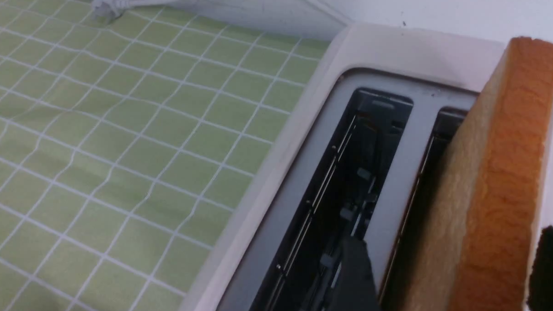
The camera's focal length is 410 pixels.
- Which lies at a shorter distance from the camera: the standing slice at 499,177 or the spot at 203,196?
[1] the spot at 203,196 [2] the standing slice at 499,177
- 2
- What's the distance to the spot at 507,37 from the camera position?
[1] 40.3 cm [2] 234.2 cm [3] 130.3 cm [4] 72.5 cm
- 1
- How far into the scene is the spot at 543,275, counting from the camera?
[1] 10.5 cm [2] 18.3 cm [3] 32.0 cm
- 1
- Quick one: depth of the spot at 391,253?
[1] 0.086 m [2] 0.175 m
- 2
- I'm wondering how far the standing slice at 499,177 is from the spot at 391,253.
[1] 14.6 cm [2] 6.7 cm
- 2
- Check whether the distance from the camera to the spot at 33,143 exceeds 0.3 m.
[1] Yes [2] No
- 1
